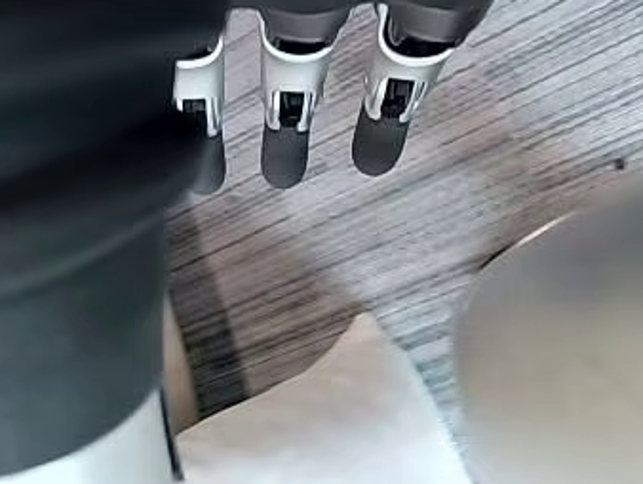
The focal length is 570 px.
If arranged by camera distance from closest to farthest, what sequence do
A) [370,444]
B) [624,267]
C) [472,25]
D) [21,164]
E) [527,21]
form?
[21,164], [472,25], [624,267], [370,444], [527,21]

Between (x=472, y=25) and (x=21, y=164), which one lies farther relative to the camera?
(x=472, y=25)

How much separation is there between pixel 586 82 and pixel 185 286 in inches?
16.57

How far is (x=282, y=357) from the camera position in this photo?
573 millimetres

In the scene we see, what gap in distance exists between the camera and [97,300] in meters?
0.060

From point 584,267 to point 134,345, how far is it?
151 millimetres

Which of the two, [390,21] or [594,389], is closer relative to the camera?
[390,21]

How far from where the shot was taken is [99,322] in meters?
0.061

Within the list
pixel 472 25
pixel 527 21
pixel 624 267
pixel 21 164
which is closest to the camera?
pixel 21 164

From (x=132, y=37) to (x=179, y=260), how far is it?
576 millimetres

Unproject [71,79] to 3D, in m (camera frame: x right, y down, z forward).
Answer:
(-0.023, -0.015, 0.049)

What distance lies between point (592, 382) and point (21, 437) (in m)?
0.150

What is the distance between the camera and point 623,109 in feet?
1.677

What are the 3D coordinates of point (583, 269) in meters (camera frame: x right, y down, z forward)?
(0.076, 0.008, 0.181)

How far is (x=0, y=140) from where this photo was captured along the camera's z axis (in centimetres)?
4.8

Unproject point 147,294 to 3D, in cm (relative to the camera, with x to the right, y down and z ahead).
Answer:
(-2.1, 0.6, 6.7)

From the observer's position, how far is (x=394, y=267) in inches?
21.66

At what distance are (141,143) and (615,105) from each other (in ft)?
1.746

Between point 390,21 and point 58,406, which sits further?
point 390,21

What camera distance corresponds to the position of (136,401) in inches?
2.72

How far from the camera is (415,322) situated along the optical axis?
1.778 feet

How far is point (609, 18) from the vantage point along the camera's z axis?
518 millimetres

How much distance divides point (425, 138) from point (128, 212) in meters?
0.513
